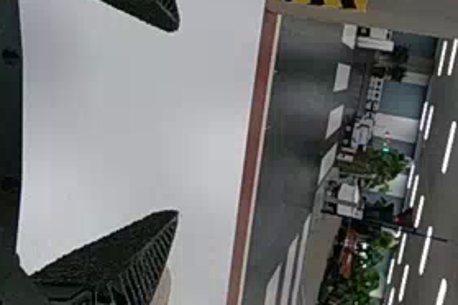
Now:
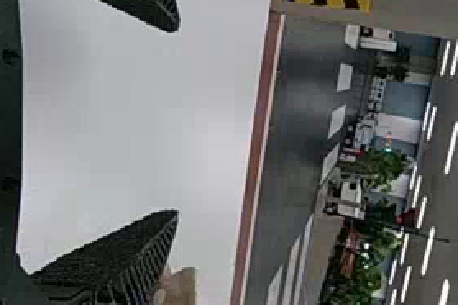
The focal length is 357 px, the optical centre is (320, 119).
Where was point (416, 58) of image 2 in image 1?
[414, 58]
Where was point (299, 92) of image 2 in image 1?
[298, 92]
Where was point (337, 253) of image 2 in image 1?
[335, 253]
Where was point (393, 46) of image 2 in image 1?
[390, 46]
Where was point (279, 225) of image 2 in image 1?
[277, 225]
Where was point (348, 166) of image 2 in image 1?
[346, 166]
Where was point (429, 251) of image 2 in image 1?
[427, 250]
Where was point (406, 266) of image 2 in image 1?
[404, 265]
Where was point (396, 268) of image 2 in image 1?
[394, 267]
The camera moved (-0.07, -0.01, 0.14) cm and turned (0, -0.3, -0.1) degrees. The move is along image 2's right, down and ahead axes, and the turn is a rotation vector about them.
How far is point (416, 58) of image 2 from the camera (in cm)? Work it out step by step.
Match in image 1: (414, 58)
Lens distortion: small
Corrected for the turn = (414, 58) rotated by (0, 0.3, 0.1) degrees = (416, 58)
Disparity in x = 416 - 416 = 0 px, too small to triangulate
Estimated depth: about 1369.2 cm
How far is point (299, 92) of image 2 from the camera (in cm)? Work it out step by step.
Match in image 1: (298, 92)
Lens distortion: small
Corrected for the turn = (298, 92) rotated by (0, 0.3, 0.1) degrees = (300, 92)
Disparity in x = 300 - 299 = 1 px, too small to triangulate
Estimated depth: about 421.9 cm
